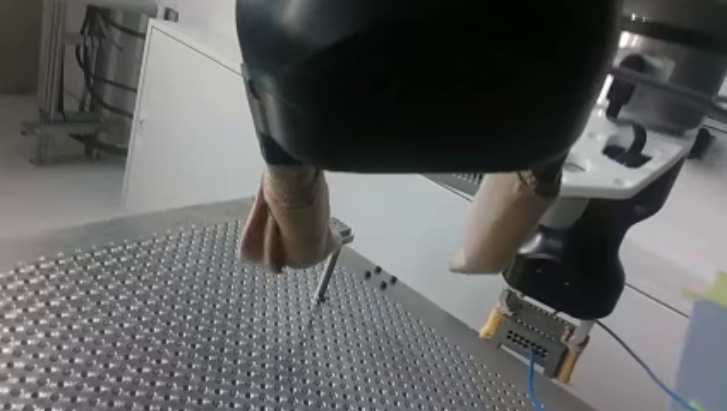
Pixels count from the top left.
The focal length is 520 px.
- Is point column 292, row 393 less than 22 centimeters away from where the picture was taken?
- no
- Tell me the distance between point column 84, row 149 and point column 172, row 365.
- approx 201.9 centimeters
- If I'm looking through this camera, how far away is point column 84, row 149?
- Point column 84, row 149 sits about 218.8 centimeters away.
- need distance point column 604, row 339 to point column 215, row 170
- Roughly 117.4 centimeters.
- need distance point column 292, row 393 to point column 297, row 346
- About 7.0 centimeters apart.
- Range to point column 215, row 170?
- Maybe 161.6 centimeters.
